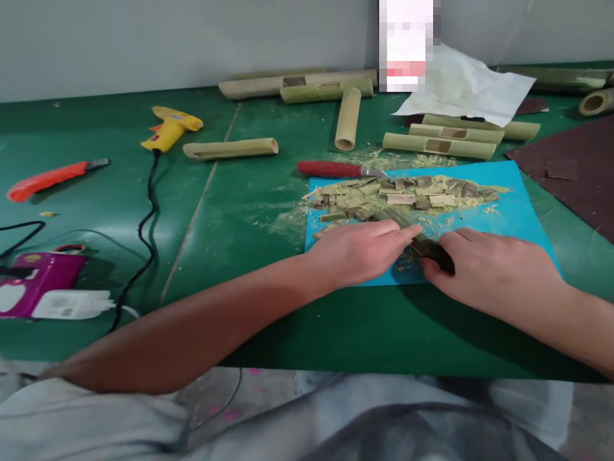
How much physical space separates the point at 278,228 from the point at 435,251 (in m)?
0.210

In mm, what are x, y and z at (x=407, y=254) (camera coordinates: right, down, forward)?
(119, 39, 230)

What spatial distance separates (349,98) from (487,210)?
31.8cm

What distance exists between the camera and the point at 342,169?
0.962 ft

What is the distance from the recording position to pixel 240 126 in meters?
0.434

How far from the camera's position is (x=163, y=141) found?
450 millimetres

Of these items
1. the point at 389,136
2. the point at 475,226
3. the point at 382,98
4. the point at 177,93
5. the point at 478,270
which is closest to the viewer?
the point at 478,270

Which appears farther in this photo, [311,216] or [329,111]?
[329,111]

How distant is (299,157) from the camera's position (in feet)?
1.166

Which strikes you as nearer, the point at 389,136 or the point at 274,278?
the point at 274,278

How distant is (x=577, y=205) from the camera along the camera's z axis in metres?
0.174

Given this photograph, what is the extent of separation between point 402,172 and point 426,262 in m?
0.176

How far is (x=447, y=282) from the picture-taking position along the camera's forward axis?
165mm

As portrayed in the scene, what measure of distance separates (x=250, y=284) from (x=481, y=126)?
39.2cm

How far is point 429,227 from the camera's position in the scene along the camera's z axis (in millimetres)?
234

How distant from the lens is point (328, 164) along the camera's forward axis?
0.982ft

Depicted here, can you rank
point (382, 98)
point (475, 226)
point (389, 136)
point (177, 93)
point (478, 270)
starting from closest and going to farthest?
1. point (478, 270)
2. point (475, 226)
3. point (389, 136)
4. point (382, 98)
5. point (177, 93)

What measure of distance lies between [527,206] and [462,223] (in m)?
0.091

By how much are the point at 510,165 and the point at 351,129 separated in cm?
24.3

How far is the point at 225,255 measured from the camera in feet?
1.066

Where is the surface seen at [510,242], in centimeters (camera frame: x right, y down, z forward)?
(16.4, 1.3, 13.1)

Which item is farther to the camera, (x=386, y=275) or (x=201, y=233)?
(x=201, y=233)

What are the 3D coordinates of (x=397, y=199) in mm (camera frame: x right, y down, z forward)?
(119, -56, 258)
